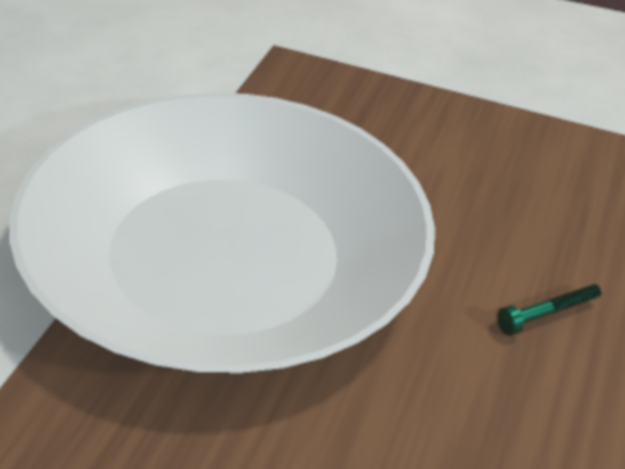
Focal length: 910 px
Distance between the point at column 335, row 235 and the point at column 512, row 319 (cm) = 8.1
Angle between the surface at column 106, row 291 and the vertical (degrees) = 64
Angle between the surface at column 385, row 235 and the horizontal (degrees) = 36
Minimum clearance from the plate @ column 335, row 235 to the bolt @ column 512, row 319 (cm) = 3.4
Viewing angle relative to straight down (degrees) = 49
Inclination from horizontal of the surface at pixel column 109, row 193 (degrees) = 28
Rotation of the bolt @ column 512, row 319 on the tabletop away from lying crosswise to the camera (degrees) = 27
